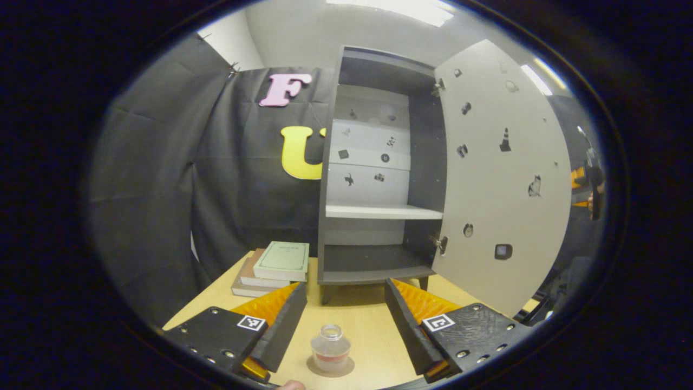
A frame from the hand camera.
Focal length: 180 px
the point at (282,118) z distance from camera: 0.85 m
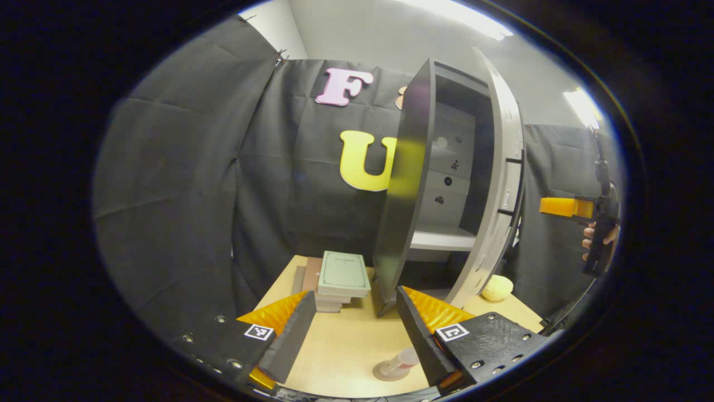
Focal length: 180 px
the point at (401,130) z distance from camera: 0.65 m
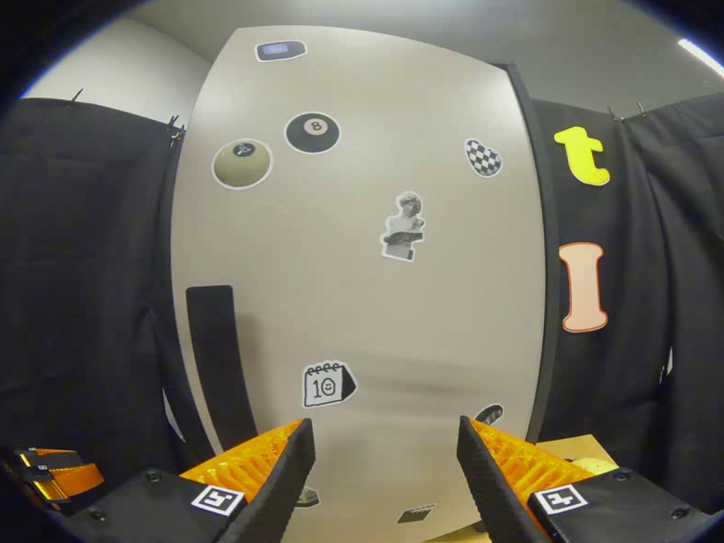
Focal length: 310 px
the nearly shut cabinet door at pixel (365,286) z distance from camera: 0.25 m
